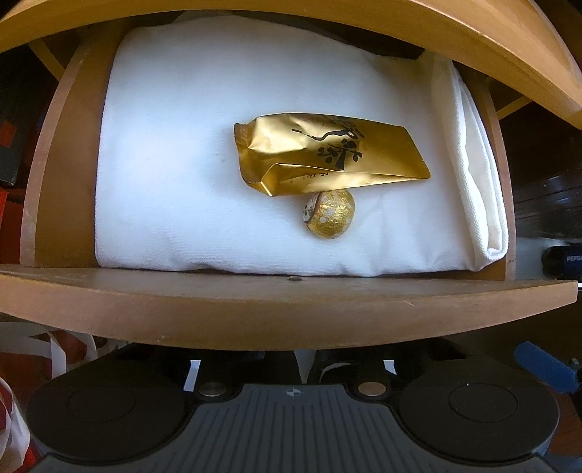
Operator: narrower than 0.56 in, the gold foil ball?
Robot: no
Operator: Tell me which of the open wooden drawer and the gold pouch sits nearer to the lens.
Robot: the open wooden drawer
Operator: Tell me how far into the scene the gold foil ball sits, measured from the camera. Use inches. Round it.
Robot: 7 in
